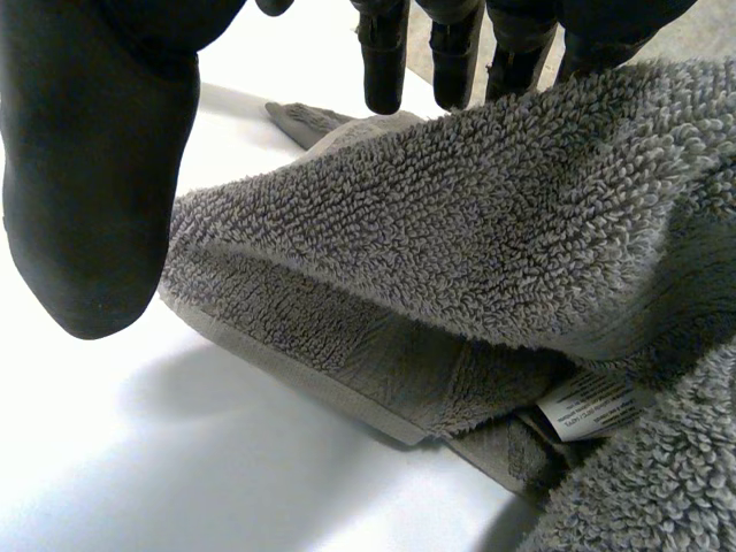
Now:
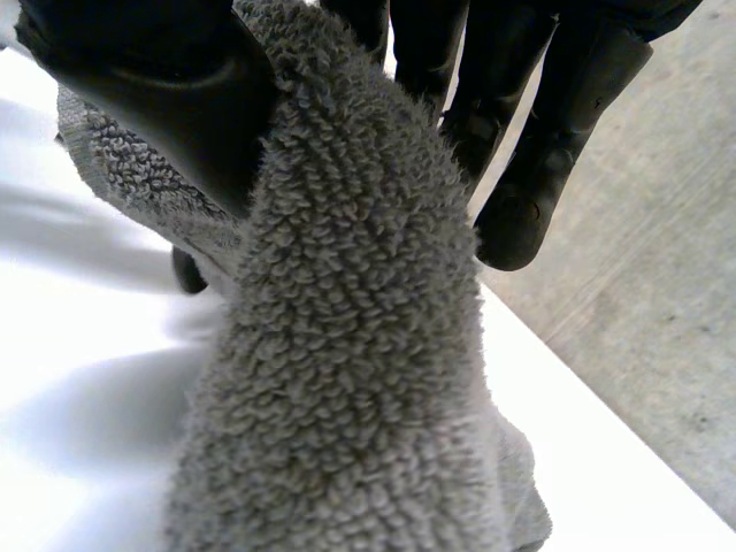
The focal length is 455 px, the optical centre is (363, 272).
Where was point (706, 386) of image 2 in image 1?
out of view
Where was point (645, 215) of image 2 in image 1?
[711, 38]
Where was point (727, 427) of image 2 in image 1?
out of view
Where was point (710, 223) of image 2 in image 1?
out of view
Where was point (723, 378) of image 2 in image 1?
out of view
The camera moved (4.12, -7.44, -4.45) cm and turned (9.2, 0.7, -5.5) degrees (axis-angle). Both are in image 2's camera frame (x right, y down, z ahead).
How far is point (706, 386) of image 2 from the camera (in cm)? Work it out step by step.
Same point in image 1: out of view, so can't triangulate
Depth ≈ 58.7 cm
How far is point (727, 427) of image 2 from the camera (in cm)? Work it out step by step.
Same point in image 1: out of view, so can't triangulate
Depth ≈ 57.1 cm
